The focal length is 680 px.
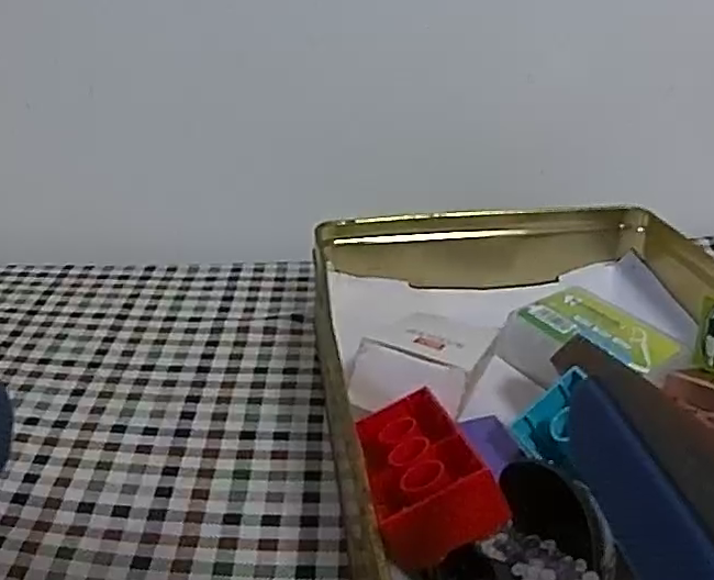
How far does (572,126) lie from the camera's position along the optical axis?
408mm

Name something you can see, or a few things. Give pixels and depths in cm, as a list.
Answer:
- red brick (428, 475): 17.9 cm
- gold metal tin (350, 259): 34.4 cm
- checked tablecloth (110, 425): 26.9 cm
- black patterned tape roll (538, 579): 16.2 cm

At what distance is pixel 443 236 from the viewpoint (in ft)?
1.148

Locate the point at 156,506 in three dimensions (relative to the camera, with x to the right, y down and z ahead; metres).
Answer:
(-0.070, 0.081, 0.231)

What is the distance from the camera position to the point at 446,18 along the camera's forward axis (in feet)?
1.200

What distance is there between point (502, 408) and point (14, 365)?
227 mm

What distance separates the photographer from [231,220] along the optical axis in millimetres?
407

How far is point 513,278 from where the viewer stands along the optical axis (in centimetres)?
36.2

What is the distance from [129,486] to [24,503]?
0.041 meters

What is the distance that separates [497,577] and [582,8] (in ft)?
1.092

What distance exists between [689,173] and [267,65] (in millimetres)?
299

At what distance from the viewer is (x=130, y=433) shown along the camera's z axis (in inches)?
10.52

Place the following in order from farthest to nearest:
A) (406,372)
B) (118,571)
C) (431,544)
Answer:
(406,372)
(118,571)
(431,544)

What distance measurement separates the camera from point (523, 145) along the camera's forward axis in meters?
0.410

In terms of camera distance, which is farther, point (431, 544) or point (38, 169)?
point (38, 169)

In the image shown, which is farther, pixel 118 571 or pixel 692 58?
pixel 692 58

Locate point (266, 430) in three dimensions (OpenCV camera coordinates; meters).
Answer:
(-0.036, 0.058, 0.275)

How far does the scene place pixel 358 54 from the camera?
37.1 cm
